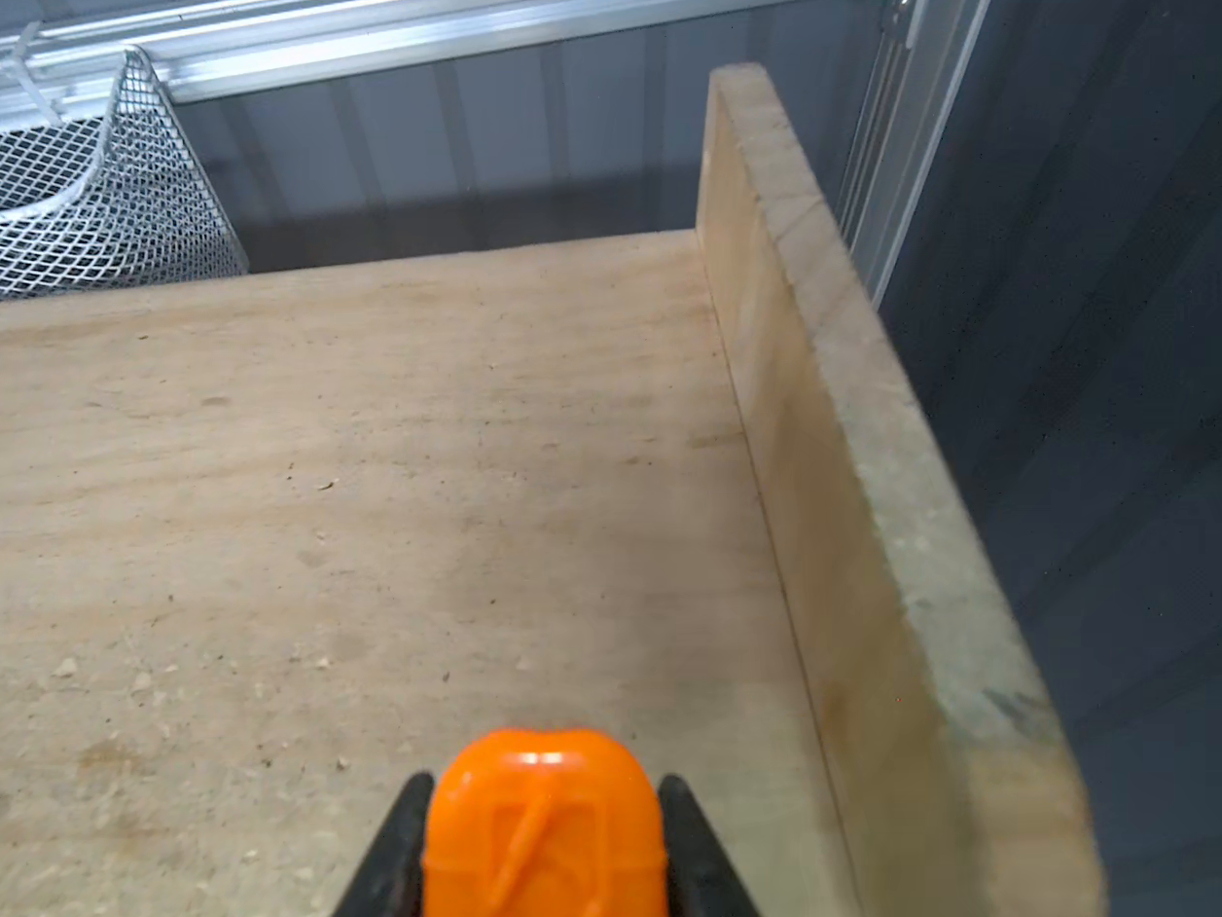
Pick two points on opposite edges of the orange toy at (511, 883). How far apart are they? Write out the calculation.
True span ≈ 2.6 cm
Edge pixels: (424, 883), (664, 883)
Apparent span = 664 − 424 = 240 px
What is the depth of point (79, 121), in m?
0.311
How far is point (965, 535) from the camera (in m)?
0.096
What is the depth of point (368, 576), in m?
0.160
